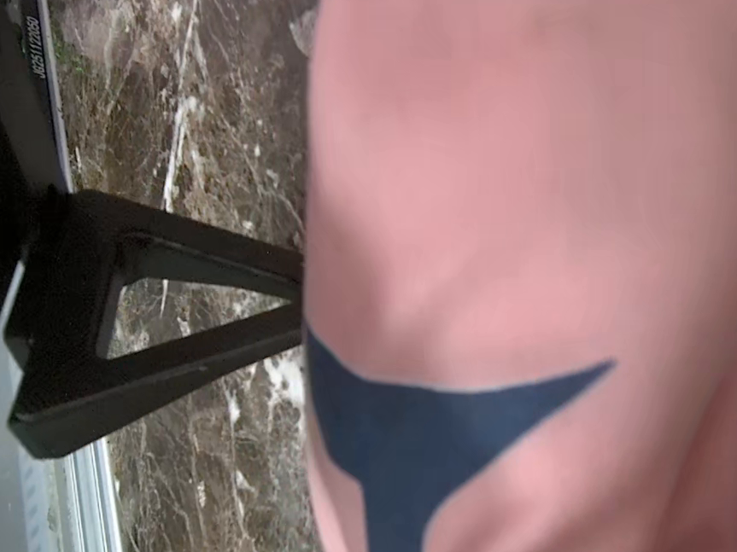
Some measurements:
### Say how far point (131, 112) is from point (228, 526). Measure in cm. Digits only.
18.5

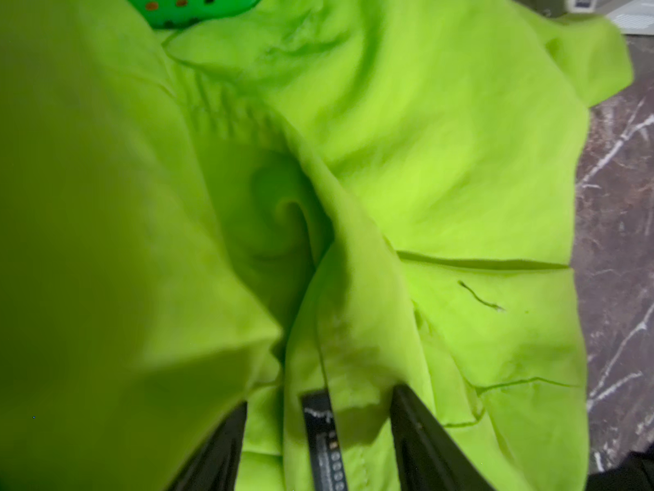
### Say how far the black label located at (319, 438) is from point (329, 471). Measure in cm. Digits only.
1.1

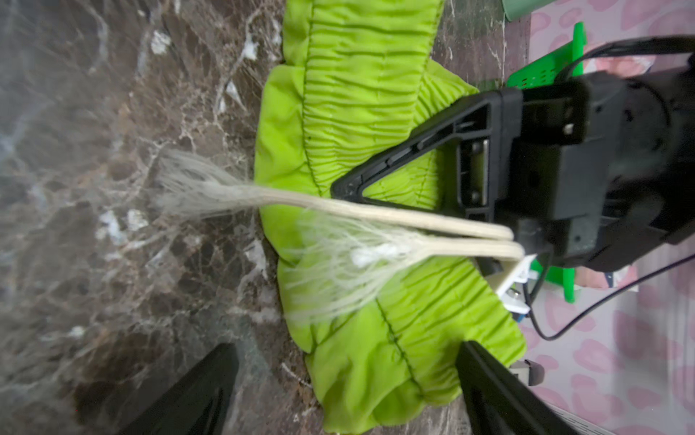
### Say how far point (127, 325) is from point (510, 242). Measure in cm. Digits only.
15.9

